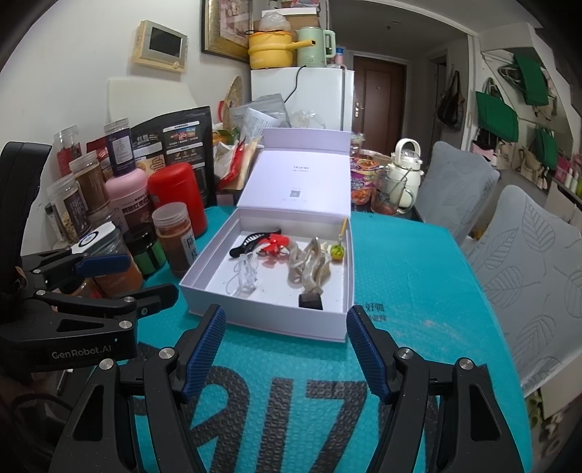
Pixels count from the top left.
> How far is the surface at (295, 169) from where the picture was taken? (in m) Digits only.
0.484
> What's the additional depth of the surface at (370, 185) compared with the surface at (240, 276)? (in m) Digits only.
0.214
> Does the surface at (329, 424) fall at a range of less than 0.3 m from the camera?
yep
